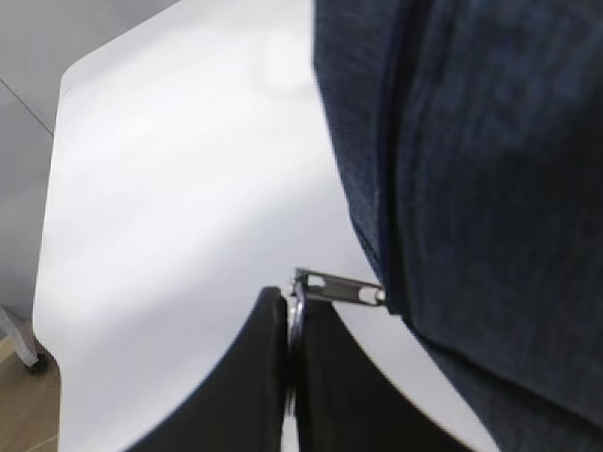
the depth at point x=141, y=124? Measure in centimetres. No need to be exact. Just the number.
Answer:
47
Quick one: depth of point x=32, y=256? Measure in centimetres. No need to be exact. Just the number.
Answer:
135
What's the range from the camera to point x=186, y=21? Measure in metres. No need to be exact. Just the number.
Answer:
0.59
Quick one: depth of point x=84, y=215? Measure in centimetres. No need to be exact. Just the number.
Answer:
41
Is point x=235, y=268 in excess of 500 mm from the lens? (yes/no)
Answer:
no
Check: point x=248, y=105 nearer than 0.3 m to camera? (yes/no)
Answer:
no
